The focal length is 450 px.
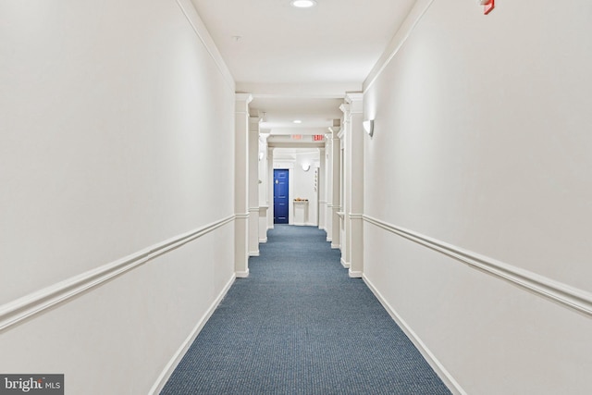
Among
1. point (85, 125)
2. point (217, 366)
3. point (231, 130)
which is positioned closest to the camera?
point (85, 125)

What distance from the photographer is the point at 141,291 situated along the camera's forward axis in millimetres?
2262

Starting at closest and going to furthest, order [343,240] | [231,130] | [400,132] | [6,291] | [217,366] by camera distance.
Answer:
1. [6,291]
2. [217,366]
3. [400,132]
4. [231,130]
5. [343,240]

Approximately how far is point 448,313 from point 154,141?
1945 millimetres

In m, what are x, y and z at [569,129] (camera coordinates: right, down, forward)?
(0.90, -0.22, 1.50)

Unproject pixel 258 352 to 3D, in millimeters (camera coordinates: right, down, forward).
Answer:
(-269, 1115, 3252)

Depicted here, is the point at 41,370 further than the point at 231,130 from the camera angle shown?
No

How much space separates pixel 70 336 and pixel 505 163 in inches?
71.6

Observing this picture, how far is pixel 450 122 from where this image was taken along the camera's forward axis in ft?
8.72

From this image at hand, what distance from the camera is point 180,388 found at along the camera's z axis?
8.63 ft

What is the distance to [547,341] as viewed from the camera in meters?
1.63

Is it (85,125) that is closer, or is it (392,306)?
(85,125)

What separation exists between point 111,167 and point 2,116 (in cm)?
69

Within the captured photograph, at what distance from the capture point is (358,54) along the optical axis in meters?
4.73

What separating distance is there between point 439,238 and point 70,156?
2148 millimetres

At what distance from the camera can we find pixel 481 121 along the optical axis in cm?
219

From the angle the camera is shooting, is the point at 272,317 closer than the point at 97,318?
No

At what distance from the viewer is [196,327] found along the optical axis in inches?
141

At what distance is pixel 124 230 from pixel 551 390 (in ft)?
5.87

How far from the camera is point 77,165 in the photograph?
1.57m

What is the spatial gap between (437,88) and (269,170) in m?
10.2

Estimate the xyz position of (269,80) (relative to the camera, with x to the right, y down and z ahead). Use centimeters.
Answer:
(-34, -153, 590)

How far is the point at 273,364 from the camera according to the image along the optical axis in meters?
3.03
